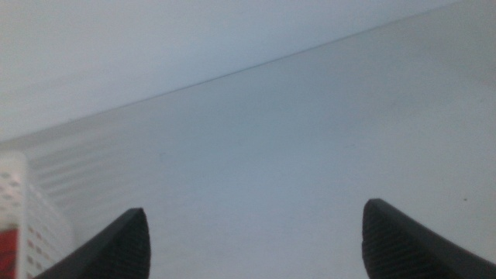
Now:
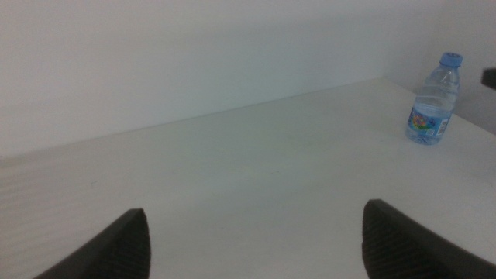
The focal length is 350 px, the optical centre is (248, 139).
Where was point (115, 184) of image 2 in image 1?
[185, 153]
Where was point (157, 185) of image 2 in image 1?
[227, 156]
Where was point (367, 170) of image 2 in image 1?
[467, 140]
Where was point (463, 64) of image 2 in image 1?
out of view
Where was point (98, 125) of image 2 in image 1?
[162, 83]
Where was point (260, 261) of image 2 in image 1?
[338, 260]
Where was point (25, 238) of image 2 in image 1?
[108, 215]
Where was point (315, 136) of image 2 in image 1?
[404, 88]
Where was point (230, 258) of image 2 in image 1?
[306, 253]
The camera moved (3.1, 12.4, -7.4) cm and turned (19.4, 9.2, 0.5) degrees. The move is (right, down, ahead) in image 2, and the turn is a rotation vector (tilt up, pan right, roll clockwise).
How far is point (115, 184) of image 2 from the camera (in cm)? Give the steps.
In image 1: (185, 153)
Lens distortion: small
Without the rotation = (185, 153) rotated by (-19.4, -9.2, -0.5) degrees = (117, 283)
Disparity in y = 283 - 184 = 99 px
Pixels from centre = 283 - 139 = 144 px
Depth = (focal length * move down - pixels from centre * move ahead) / disparity = (350 * 12.4 - 144 * (-7.4)) / 99 = (4340 - (-1065.6)) / 99 = 5405.6 / 99 = 54.6 cm
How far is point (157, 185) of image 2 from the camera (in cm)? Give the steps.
In image 1: (227, 156)
Lens distortion: small
Without the rotation = (227, 156) rotated by (-19.4, -9.2, -0.5) degrees = (166, 284)
Disparity in y = 284 - 185 = 99 px
Pixels from centre = 284 - 139 = 145 px
Depth = (focal length * move down - pixels from centre * move ahead) / disparity = (350 * 12.4 - 145 * (-7.4)) / 99 = (4340 - (-1073)) / 99 = 5413 / 99 = 54.7 cm
